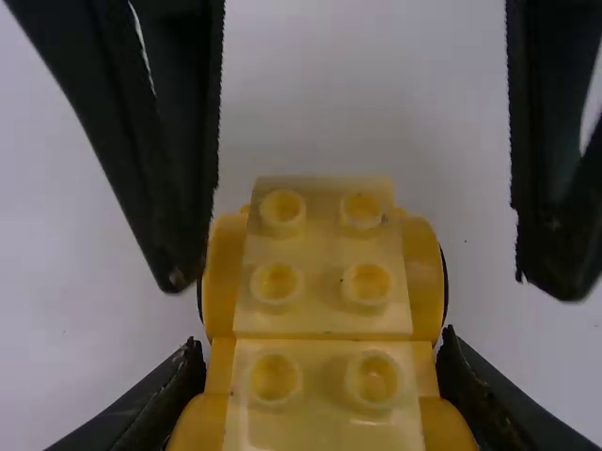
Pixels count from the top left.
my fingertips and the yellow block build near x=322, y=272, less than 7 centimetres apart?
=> Yes
